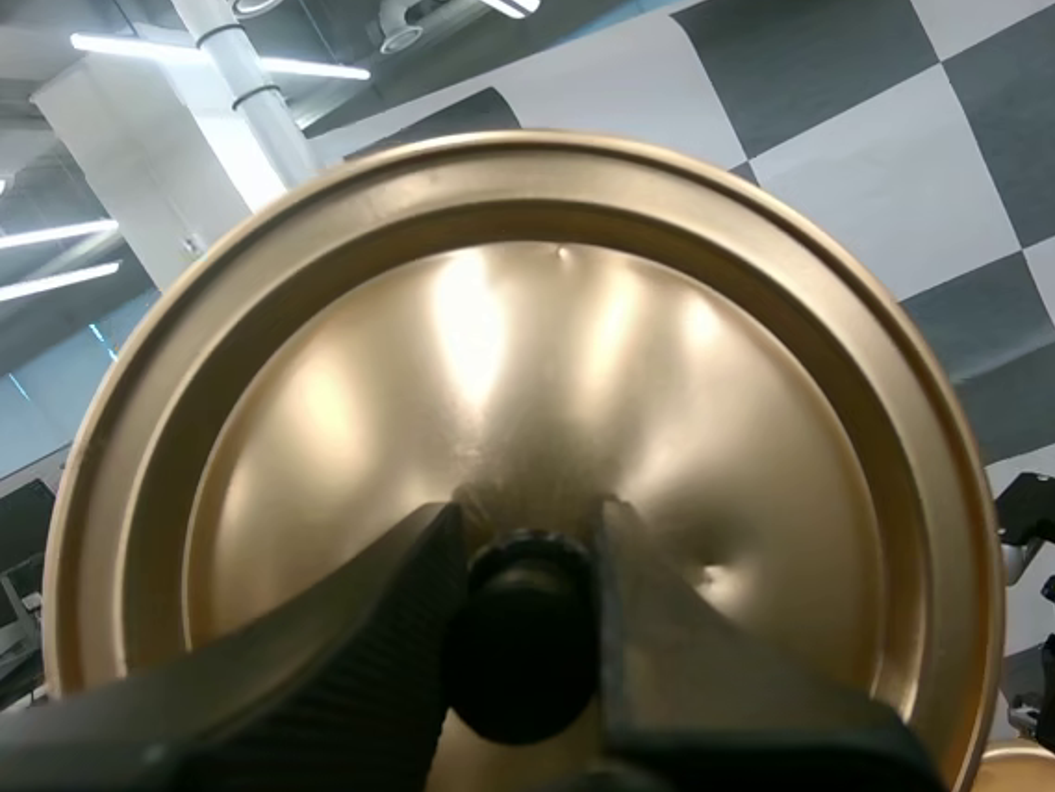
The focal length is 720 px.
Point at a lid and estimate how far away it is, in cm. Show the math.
Position in the image: (521, 323)
Opposite edges: (101, 390), (984, 483)
Span in pixels = √((984 − 101)² + (483 − 390)²) = 888 px
Physical span ≈ 16.9 cm
Distance = focal length × physical span / span in pixels = 720 × 16.9 / 888 = 13.7 cm
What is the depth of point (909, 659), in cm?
13.6
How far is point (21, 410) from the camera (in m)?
4.650
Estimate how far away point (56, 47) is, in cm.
378.5
